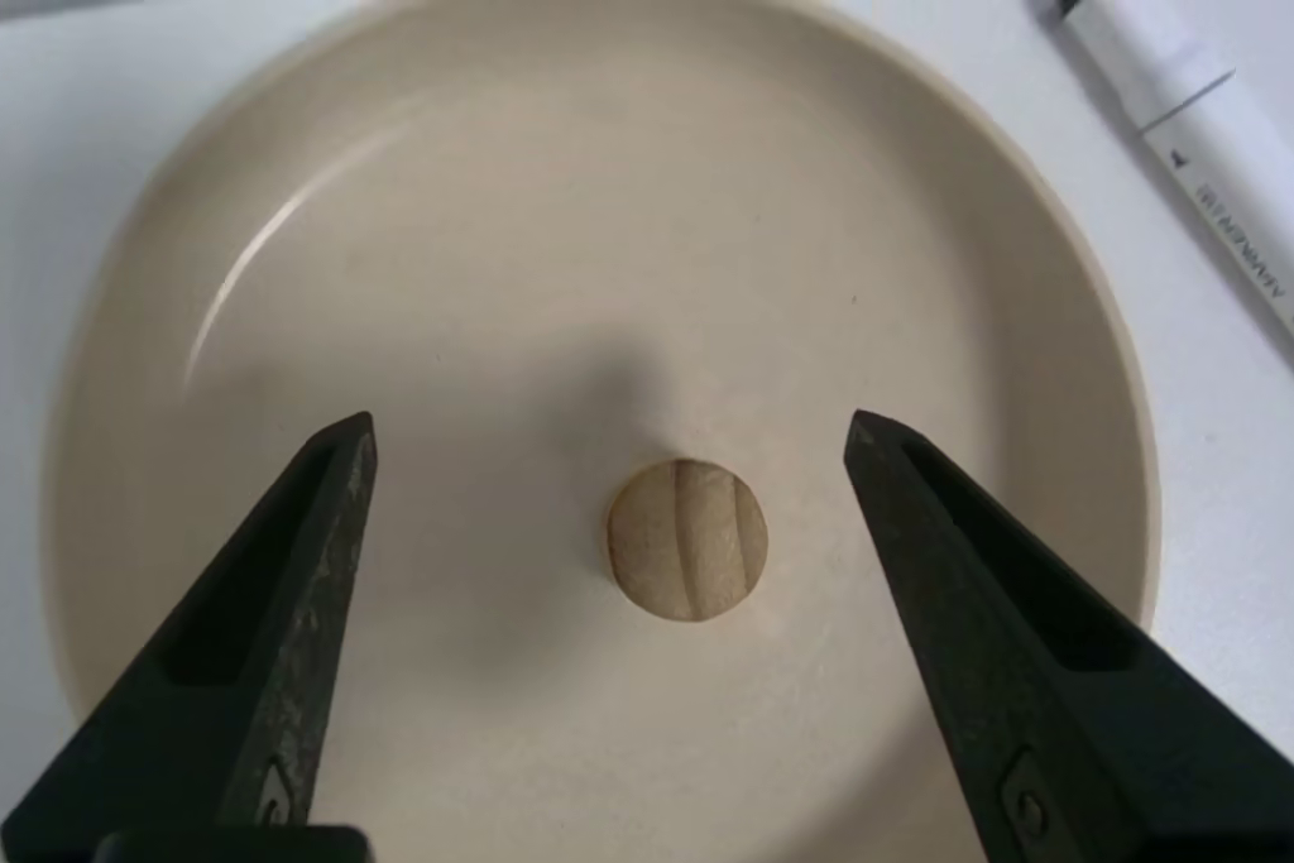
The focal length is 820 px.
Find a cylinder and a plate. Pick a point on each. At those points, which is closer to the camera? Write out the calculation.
Cylinder: pixel (688, 540), depth ≈ 16.4 cm
Plate: pixel (498, 191), depth ≈ 18.4 cm
Compare the depths: 16.4 < 18.4
Closer to the camera: cylinder
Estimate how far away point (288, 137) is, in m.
0.169
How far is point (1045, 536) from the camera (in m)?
0.166
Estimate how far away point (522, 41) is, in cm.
17.2
